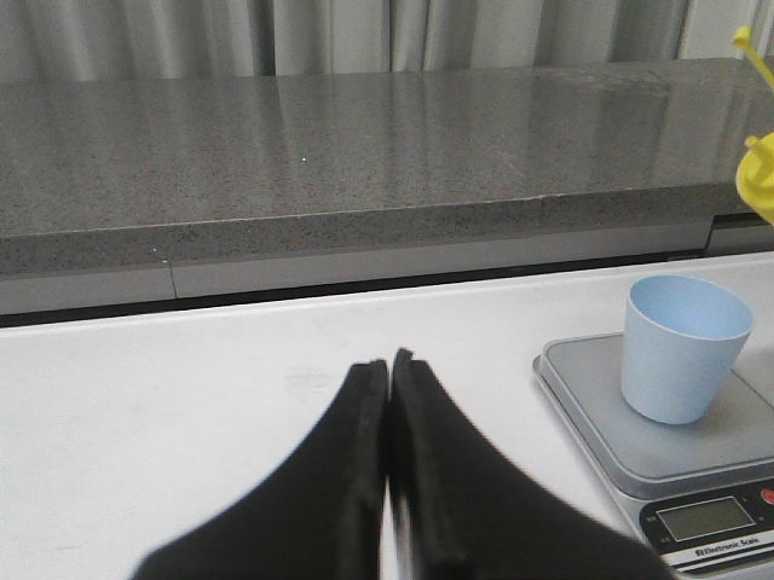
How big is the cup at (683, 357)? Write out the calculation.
Physical span ≈ 10.0 cm
Endpoints: (674, 423), (695, 278)
Span in the image = √((695 − 674)² + (423 − 278)²) = 147 px
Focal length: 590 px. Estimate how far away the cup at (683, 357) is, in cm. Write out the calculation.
Depth = focal length × physical span ÷ span in the image = 590 × 10.0 ÷ 147 = 40.1 cm
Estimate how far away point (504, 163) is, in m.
0.693
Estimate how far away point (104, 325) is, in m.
0.573
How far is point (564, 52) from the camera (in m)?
1.246
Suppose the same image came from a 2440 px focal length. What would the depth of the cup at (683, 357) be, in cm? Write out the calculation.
Depth = focal length × physical span ÷ span in the image = 2440 × 10.0 ÷ 147 = 166.0 cm
